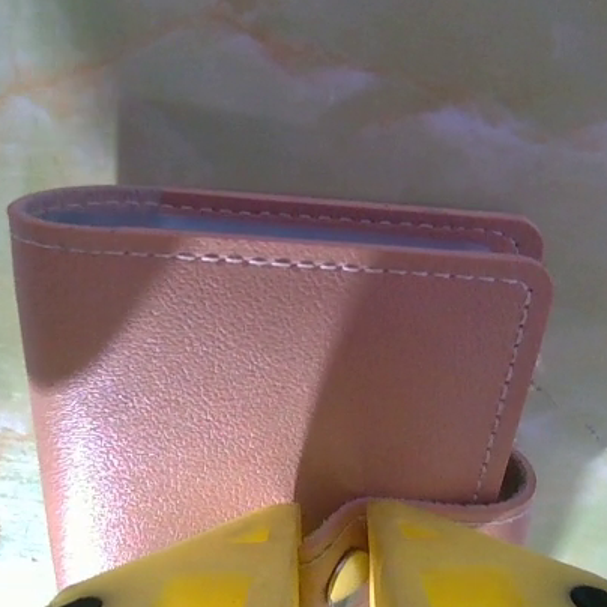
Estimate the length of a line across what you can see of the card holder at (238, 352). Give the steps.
Actual size ~ 7.1 cm
Edge pixels: (34, 406), (512, 444)
Size in the image = sqrt((512 - 34)**2 + (444 - 406)**2) = 480 px
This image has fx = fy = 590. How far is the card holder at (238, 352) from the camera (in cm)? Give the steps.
Depth = focal length * actual size / size in the image = 590 * 7.1 / 480 = 8.7 cm
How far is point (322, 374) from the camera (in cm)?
8.2
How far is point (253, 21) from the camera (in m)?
0.082
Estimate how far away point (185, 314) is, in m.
0.079
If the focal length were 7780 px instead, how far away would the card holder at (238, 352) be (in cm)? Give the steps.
Depth = focal length * actual size / size in the image = 7780 * 7.1 / 480 = 115.1 cm
